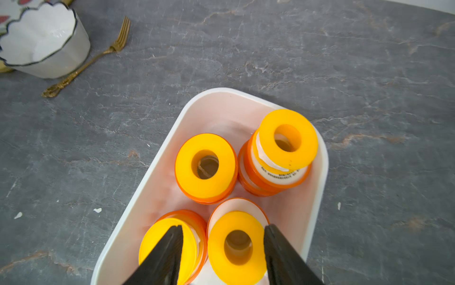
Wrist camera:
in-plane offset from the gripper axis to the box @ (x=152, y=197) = 8.0 centimetres left, 4.4 centimetres down
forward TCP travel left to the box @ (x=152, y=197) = 7.1 centimetres
